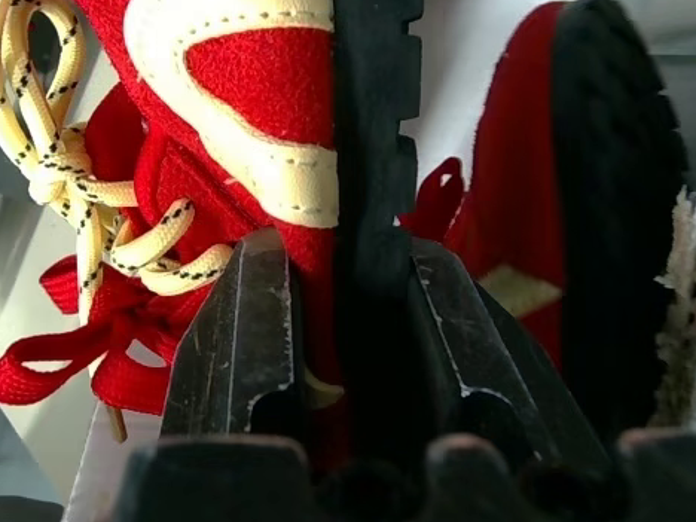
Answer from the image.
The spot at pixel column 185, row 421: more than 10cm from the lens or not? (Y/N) N.
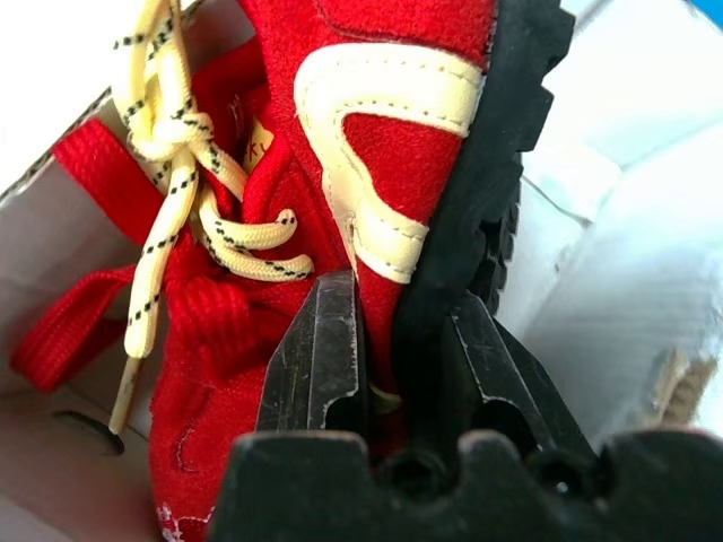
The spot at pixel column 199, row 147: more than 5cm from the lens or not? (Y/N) Y.
